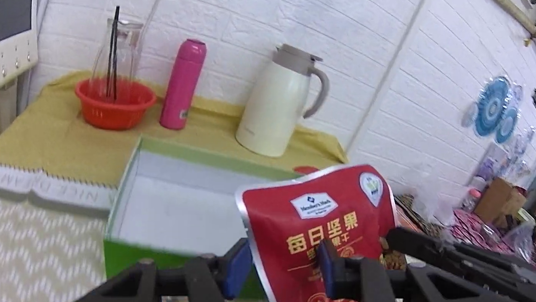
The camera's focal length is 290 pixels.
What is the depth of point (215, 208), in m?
0.41
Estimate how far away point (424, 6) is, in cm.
71.1
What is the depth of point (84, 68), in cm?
48.7
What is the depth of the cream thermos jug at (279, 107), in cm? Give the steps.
True span ~ 26.0 cm
Endpoints: (252, 151), (312, 55)
Span in the image = sqrt((312 - 252)**2 + (151 - 55)**2) = 113 px
Depth = focal length * true span / span in the image = 290 * 26.0 / 113 = 66.7 cm
